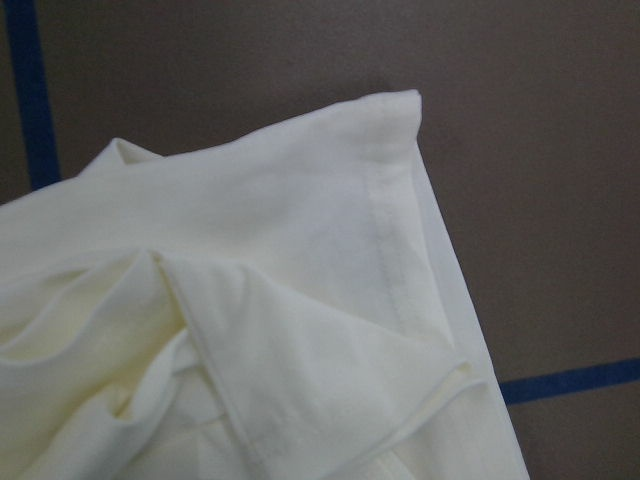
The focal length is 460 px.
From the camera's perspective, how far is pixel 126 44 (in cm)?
17.4

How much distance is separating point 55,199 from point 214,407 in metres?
0.096

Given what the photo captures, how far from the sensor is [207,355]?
16.7 centimetres

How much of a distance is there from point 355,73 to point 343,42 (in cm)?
1.3

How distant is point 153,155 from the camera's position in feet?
0.578

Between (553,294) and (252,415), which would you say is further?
(553,294)

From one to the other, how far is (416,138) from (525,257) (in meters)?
0.071

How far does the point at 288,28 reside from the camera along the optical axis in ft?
0.601

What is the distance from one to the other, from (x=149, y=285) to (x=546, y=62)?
0.187m

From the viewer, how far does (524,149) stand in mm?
199

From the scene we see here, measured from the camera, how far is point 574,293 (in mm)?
204

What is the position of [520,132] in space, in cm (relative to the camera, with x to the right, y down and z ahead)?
(8.6, -4.6, 19.9)

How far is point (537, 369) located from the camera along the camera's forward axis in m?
0.203

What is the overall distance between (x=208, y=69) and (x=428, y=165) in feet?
0.316

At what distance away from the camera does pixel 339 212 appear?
0.586ft

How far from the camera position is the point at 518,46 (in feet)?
0.648

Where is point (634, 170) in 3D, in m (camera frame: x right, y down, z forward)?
(0.141, -0.030, 0.207)

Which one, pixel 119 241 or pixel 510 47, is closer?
pixel 119 241

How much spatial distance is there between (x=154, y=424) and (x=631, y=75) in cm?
24.6

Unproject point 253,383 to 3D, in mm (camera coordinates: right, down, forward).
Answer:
(-24, 53, 168)
